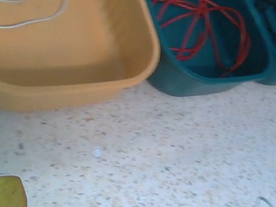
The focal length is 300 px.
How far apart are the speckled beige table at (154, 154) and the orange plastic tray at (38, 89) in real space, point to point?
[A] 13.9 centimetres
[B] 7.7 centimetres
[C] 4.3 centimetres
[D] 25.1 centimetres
[A]
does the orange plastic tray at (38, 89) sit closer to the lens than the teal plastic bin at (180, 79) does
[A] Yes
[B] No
[A]
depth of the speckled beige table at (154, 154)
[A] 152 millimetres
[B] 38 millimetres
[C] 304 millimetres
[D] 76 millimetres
[C]
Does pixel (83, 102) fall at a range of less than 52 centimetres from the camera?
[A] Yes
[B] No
[A]
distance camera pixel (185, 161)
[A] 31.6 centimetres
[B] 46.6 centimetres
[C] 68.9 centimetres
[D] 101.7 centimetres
[A]
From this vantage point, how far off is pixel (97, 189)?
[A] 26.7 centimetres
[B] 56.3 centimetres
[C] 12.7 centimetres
[A]
